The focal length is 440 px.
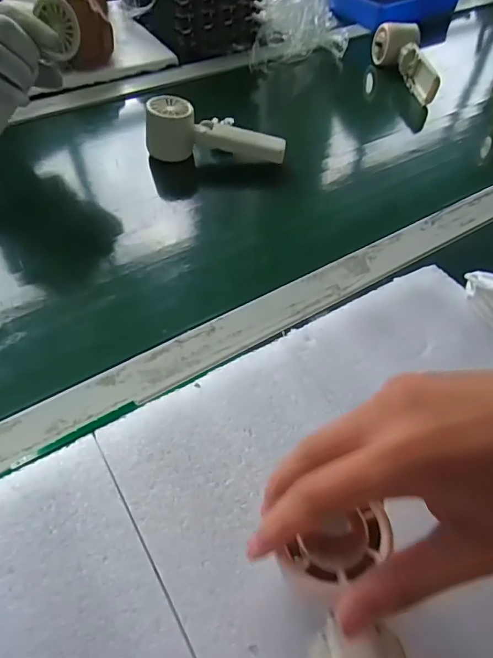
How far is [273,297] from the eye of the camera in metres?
0.402

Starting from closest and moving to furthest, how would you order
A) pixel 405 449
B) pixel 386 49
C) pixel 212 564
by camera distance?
1. pixel 405 449
2. pixel 212 564
3. pixel 386 49

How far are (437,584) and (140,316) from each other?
12.22 inches

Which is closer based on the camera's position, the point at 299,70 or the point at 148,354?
the point at 148,354

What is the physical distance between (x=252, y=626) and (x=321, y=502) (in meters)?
0.107

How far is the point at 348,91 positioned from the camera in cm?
77.6

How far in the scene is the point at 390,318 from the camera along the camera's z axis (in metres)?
0.369

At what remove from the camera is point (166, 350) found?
370mm

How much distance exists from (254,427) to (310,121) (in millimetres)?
725

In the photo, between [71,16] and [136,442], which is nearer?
[136,442]

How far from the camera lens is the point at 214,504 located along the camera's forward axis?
267 millimetres

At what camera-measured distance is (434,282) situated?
0.397 metres

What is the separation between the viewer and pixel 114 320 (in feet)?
1.294

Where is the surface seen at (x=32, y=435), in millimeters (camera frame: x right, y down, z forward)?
(-155, 77, 318)

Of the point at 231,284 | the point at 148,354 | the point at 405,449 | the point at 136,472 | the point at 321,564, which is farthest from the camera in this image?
the point at 231,284

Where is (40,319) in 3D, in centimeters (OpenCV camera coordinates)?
(-18.5, -0.9, 39.4)

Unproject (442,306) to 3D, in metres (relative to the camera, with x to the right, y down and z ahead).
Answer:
(0.170, -0.019, 0.380)

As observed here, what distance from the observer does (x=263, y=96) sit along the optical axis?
33.03 inches

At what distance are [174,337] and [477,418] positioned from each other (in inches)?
10.27

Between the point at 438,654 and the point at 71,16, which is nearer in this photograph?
the point at 438,654

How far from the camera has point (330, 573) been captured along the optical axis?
7.69 inches

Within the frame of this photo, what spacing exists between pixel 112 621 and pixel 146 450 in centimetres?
9.2

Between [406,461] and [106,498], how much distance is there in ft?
0.606
